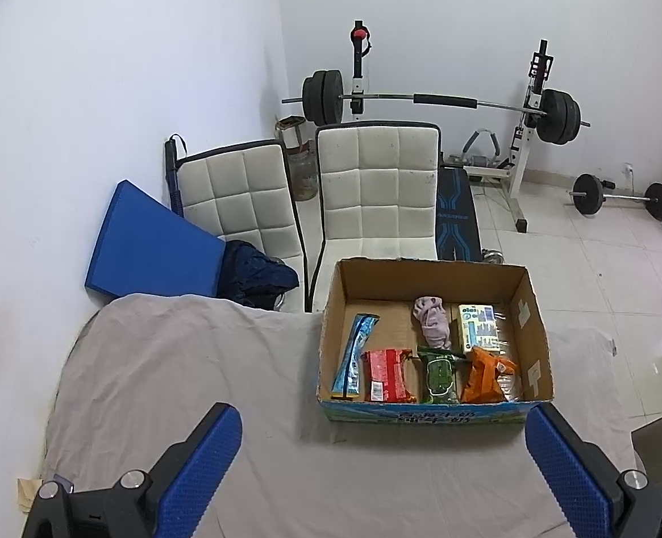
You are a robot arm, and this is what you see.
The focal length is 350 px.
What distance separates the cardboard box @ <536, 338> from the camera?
approximately 473 millimeters

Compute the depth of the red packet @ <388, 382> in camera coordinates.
approximately 512 millimeters

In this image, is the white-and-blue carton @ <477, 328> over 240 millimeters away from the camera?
yes

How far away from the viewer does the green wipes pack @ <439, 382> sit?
approximately 485 millimeters

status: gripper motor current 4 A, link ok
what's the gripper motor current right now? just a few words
it's 4 A

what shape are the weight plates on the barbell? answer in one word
round

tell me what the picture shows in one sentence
an open cardboard box holding several colorful packets sits on a grey cloth between two blue-padded gripper fingers, with white padded chairs and barbells behind it.

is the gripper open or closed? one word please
open

